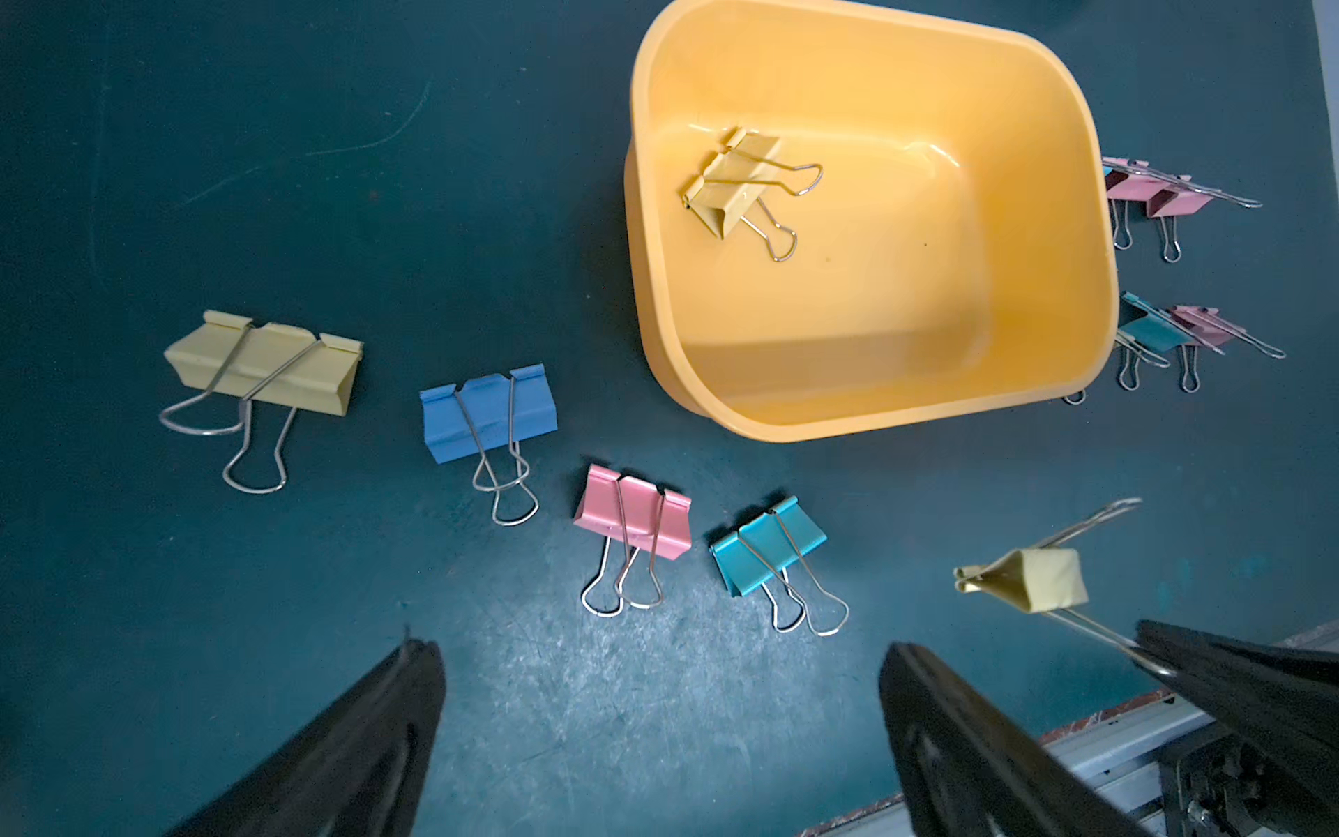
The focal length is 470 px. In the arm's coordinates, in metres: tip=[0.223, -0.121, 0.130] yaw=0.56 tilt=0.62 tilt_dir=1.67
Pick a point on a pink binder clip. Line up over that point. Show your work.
Pink binder clip: pixel (639, 515)
Going straight down, the gripper lands at: (579, 546)
Offset right in the image ≈ 0.024 m
Offset up in the image ≈ 0.014 m
Image right, in the arm's axes = (cos(yaw), sin(yaw)) = (cos(0.56), sin(0.56)) = (0.847, 0.531)
Image up, in the arm's axes = (-sin(yaw), cos(yaw)) = (-0.531, 0.847)
Move = offset right × image right + offset up × image up = 0.024 × (0.847, 0.531) + 0.014 × (-0.531, 0.847) = (0.013, 0.025) m
Target = tip + move = (0.223, -0.121) + (0.013, 0.025) = (0.236, -0.096) m
Length of the move = √(0.013² + 0.025²) = 0.028 m
Lined up already (within 0.02 m)? 0.028 ≥ 0.02, so no
